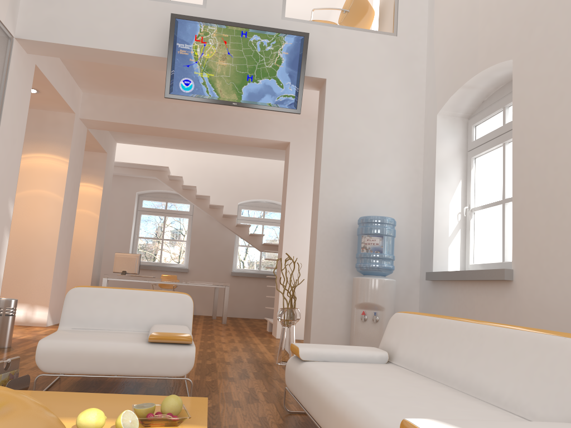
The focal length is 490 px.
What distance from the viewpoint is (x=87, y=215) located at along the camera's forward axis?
29.7 feet

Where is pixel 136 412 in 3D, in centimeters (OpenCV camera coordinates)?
(-63, 83, 208)

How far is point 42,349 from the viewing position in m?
2.86

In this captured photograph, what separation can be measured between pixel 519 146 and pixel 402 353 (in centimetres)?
186

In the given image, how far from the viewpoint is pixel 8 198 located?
506 cm

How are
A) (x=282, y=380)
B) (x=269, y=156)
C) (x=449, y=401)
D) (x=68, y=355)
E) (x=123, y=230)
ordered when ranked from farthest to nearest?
1. (x=123, y=230)
2. (x=269, y=156)
3. (x=282, y=380)
4. (x=68, y=355)
5. (x=449, y=401)

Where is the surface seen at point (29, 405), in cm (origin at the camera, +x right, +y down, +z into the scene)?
(-22, 16, 42)

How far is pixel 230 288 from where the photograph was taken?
36.6 feet

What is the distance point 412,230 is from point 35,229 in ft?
16.4

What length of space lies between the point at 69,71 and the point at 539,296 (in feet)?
20.2

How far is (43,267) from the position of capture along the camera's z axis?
6731 mm

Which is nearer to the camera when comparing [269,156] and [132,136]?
[132,136]

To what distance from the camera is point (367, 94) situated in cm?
535

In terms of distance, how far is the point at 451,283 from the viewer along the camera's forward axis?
14.6ft

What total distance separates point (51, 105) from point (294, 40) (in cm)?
374

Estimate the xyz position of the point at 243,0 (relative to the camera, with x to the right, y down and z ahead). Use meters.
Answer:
(-0.44, -2.28, 5.28)

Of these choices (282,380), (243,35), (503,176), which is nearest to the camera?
(282,380)

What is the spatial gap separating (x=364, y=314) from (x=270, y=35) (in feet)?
9.54

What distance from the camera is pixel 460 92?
4733 millimetres

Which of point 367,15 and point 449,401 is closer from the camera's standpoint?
point 449,401

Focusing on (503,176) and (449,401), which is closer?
(449,401)

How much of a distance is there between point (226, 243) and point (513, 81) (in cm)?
828

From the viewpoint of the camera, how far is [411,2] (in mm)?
5576
